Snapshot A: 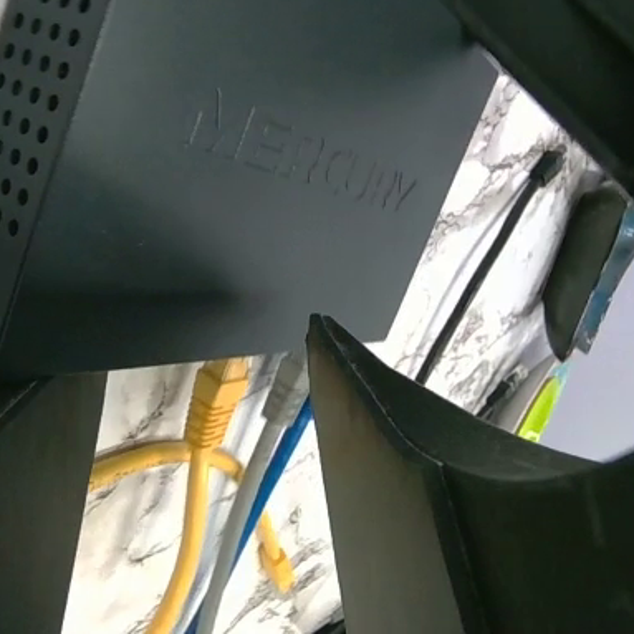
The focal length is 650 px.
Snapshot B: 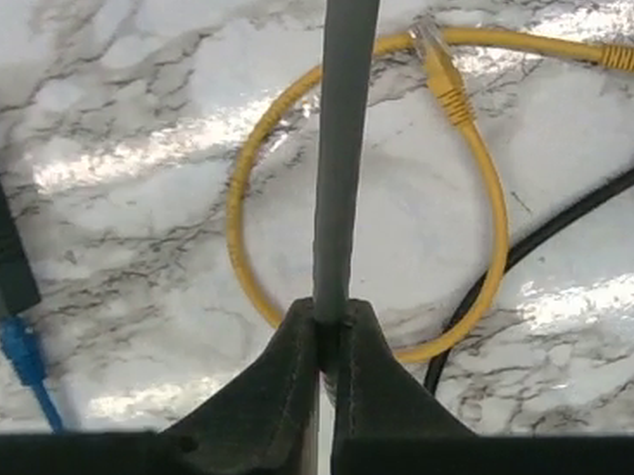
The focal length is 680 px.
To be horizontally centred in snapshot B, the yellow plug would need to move left.
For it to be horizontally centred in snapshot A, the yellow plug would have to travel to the right.
